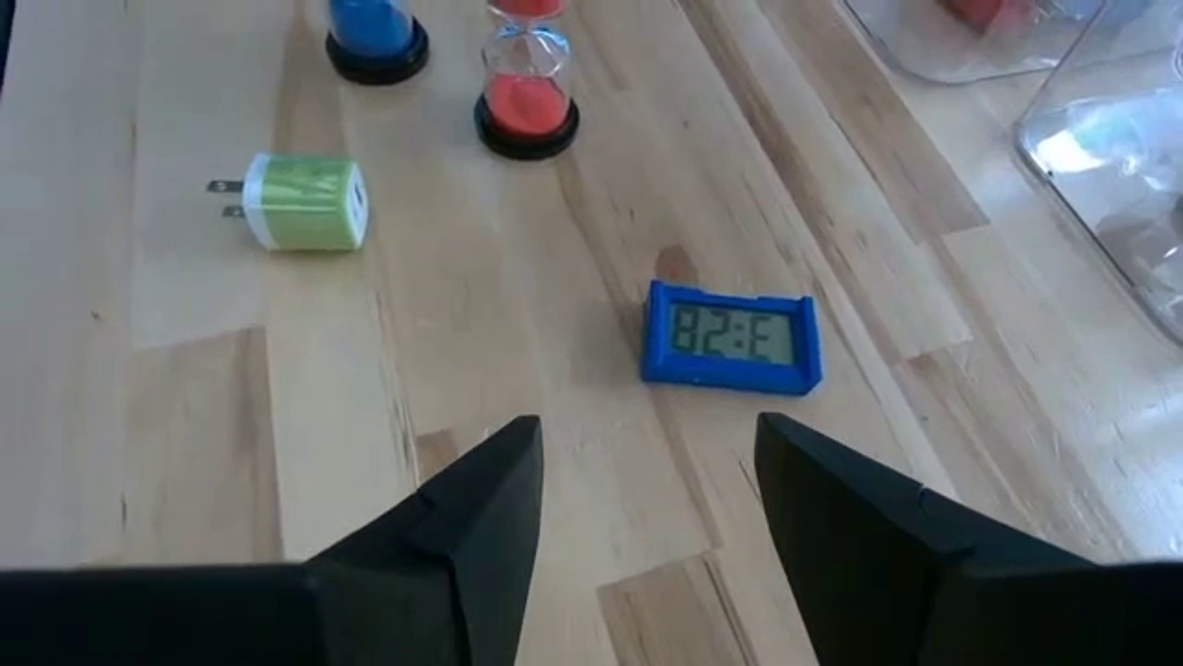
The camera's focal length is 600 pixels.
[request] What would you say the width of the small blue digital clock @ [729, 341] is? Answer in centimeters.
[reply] 3.4
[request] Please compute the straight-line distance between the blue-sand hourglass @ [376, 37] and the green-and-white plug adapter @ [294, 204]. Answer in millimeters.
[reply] 101
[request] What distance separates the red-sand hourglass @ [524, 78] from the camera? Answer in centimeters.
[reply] 24.0
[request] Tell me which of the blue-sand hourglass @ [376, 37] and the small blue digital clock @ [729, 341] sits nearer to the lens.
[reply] small blue digital clock
